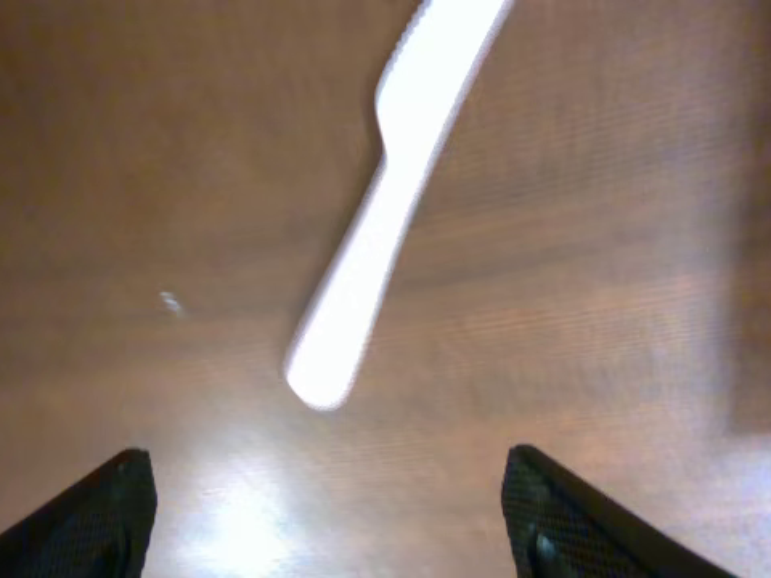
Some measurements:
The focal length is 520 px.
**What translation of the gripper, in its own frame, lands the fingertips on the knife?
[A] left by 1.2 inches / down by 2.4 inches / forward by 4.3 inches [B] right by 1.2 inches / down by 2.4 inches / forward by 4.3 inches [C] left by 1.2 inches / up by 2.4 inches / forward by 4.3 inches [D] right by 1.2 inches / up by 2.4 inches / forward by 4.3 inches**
D

